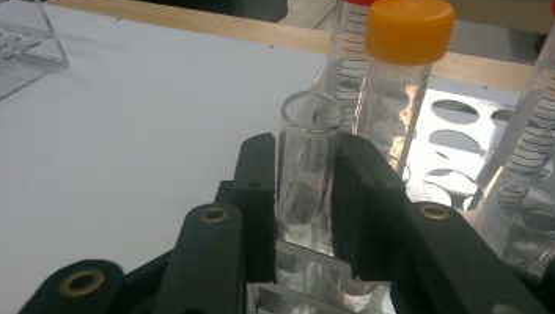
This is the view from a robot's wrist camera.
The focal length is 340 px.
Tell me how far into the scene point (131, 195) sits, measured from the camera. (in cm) The z-distance from the camera to point (131, 195) is 20.8cm.
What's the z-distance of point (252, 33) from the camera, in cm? Point (252, 33) has a depth from the camera of 42.2cm.
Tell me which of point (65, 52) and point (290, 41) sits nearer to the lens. Of point (65, 52) and point (290, 41), the shallower in depth is point (65, 52).
